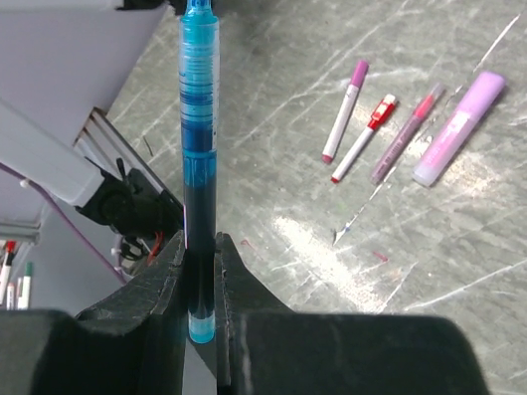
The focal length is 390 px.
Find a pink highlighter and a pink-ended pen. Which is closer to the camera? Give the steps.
Pink highlighter: at (488, 85), depth: about 35.8 cm
Pink-ended pen: at (358, 78), depth: about 45.0 cm
Compare the depths: 35.8 < 45.0
Answer: pink highlighter
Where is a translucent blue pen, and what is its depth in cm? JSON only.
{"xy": [199, 65], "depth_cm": 9.1}
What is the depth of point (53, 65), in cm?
68.0
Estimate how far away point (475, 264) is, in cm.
35.5
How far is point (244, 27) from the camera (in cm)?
58.1
